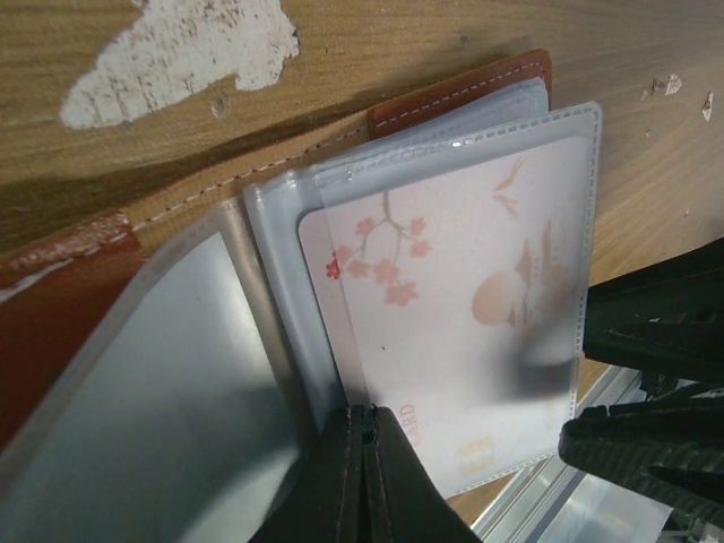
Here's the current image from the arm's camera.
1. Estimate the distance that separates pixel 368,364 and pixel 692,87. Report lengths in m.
Close to 0.217 m.
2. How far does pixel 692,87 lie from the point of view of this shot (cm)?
Close to 20.2 cm.
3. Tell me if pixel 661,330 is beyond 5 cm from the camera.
yes
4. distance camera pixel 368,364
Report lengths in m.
About 0.088 m from the camera.
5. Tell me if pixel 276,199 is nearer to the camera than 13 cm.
yes
